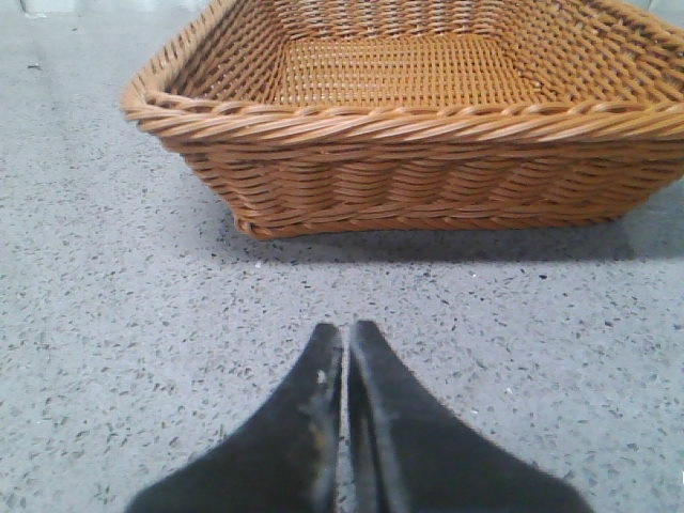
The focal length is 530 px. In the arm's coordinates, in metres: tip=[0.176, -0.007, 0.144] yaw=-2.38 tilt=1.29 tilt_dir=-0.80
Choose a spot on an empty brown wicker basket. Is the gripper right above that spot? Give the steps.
Empty brown wicker basket: at (428, 160)
Spot straight below the gripper: (336, 482)
Error right in the image ≈ 0.031 m
Error up in the image ≈ 0.092 m
Image right, in the arm's axes = (cos(yaw), sin(yaw)) = (cos(-2.38), sin(-2.38)) = (-0.724, -0.690)
Image up, in the arm's axes = (-sin(yaw), cos(yaw)) = (0.690, -0.724)
Move = error right × image right + error up × image up = 0.031 × (-0.724, -0.690) + 0.092 × (0.690, -0.724) = (0.041, -0.088) m
Goal = tip + move = (0.176, -0.007) + (0.041, -0.088) = (0.217, -0.095) m
Length of the move = √(0.041² + (-0.088)²) = 0.097 m
Lined up (within 0.02 m)? 0.097 ≥ 0.02, so no
